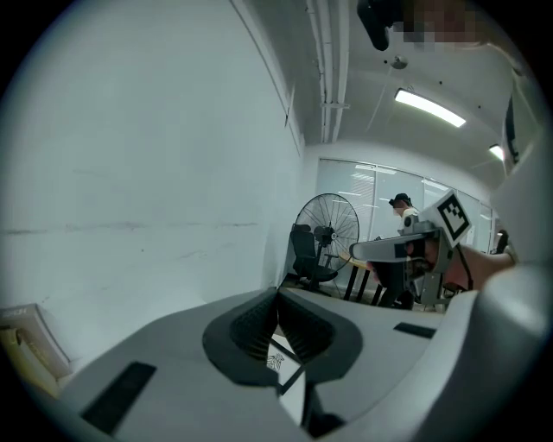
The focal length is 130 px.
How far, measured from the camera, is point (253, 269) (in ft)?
3.130

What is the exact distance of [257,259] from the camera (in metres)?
1.012

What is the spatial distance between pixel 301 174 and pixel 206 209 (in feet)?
7.267

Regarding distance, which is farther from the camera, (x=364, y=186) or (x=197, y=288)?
(x=364, y=186)

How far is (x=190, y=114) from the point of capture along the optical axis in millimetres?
306

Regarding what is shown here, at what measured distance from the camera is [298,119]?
1731 mm

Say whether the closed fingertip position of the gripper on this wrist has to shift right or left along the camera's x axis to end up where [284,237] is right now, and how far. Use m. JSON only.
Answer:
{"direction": "right", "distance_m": 0.113}

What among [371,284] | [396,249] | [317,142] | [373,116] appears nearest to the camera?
[396,249]

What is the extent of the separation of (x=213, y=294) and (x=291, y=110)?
200.0 centimetres

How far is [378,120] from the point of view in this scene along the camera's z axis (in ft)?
6.373

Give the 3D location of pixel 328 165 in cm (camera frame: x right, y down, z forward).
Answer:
(104.5, -111.8, 236.8)

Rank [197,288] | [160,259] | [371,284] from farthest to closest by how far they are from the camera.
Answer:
[371,284] > [197,288] > [160,259]

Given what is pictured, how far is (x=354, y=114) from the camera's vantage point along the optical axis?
210.4 centimetres

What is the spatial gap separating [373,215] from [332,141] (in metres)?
1.663

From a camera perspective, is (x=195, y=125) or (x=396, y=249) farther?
(x=195, y=125)

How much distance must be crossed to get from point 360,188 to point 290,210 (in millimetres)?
1474

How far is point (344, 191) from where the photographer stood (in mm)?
2274

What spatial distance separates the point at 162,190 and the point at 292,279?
2516 mm

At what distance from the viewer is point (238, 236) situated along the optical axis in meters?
0.713

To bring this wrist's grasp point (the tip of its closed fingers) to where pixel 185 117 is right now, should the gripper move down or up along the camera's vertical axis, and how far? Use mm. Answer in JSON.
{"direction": "up", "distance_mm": 381}

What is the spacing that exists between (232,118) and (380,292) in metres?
2.393

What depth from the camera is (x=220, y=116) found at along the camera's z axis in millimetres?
428

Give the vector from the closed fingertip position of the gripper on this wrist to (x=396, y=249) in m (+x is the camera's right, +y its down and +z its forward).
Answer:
(0.152, -0.015, 0.026)

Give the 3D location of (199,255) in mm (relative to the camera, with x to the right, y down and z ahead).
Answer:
(-298, 134, 455)

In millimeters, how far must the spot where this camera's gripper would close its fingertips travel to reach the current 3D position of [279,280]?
2009

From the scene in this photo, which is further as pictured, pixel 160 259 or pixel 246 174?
pixel 246 174

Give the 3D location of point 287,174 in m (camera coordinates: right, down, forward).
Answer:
(0.132, -0.549, 1.475)
